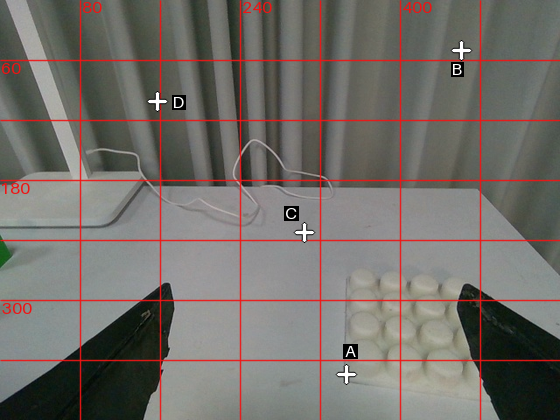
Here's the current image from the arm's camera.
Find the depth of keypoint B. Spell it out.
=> five hundred twenty-six millimetres
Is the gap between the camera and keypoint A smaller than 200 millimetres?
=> no
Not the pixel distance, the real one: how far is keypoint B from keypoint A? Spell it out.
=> five hundred one millimetres
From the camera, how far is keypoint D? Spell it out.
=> five hundred ninety-four millimetres
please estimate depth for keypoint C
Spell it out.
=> four hundred eighty-five millimetres
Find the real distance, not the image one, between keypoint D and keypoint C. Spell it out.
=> three hundred forty-three millimetres
